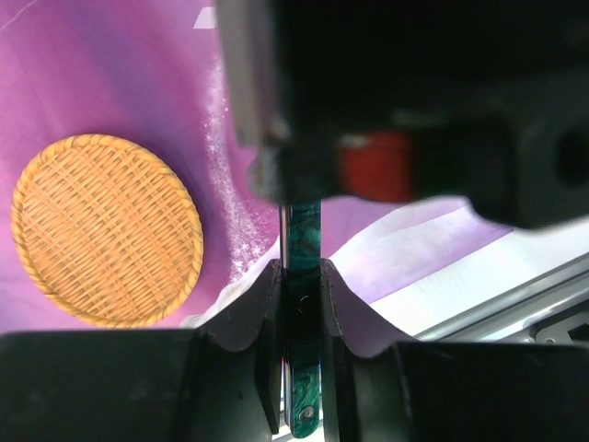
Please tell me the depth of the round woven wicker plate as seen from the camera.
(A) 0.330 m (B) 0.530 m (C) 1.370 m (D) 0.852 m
A

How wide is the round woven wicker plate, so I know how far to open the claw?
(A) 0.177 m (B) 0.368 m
A

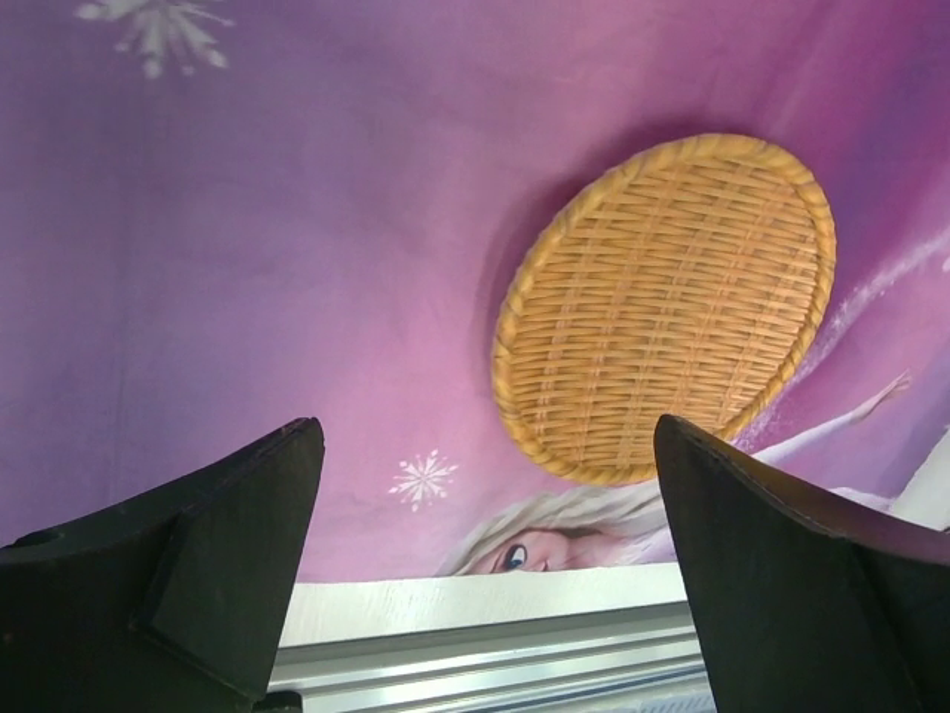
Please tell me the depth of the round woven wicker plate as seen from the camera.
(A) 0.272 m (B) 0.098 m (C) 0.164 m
A

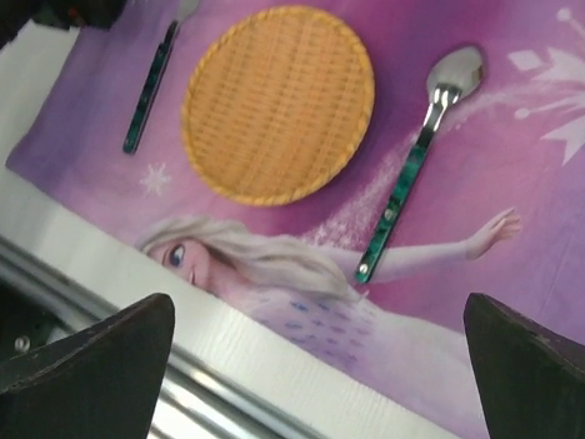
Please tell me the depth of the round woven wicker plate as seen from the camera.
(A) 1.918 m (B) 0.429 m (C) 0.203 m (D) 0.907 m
B

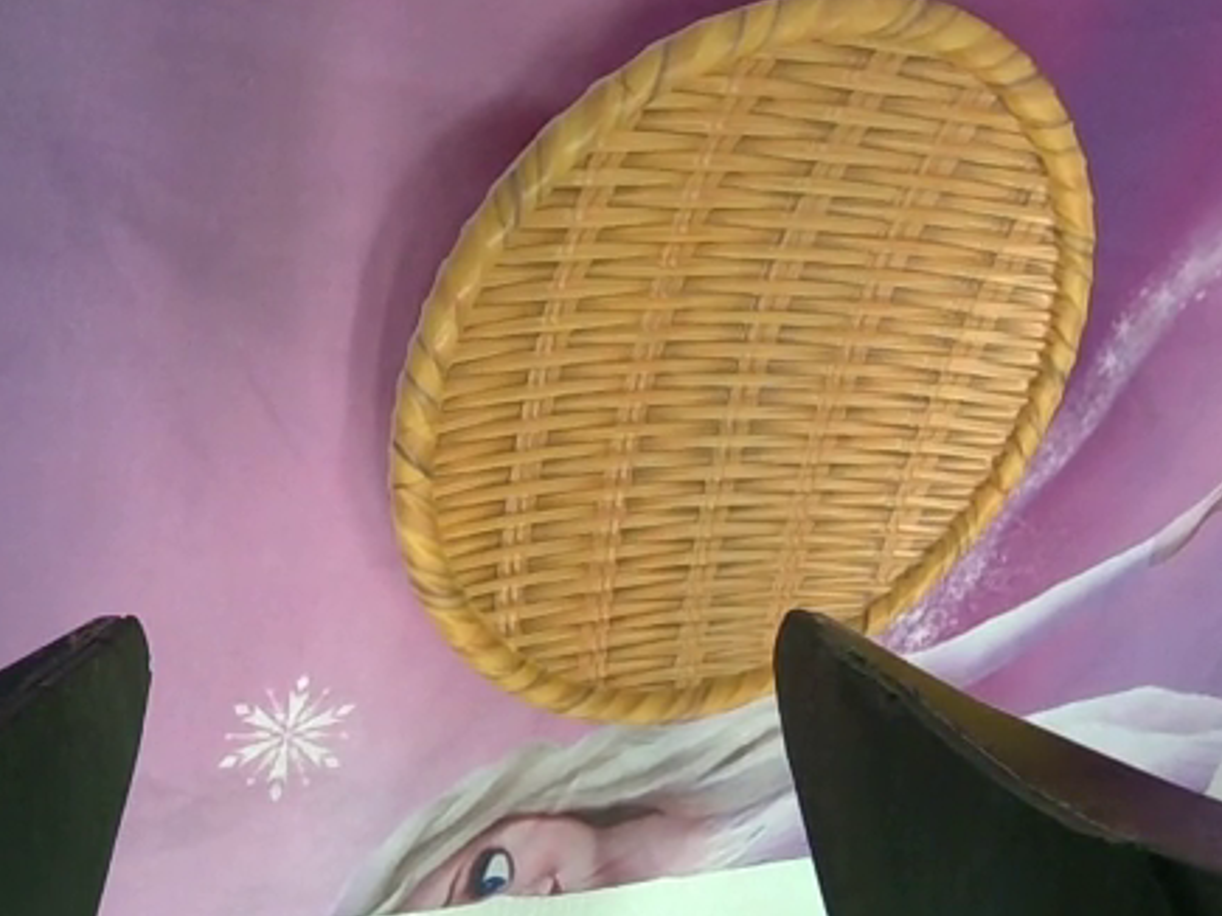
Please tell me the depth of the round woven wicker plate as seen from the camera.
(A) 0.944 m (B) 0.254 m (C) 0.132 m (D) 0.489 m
B

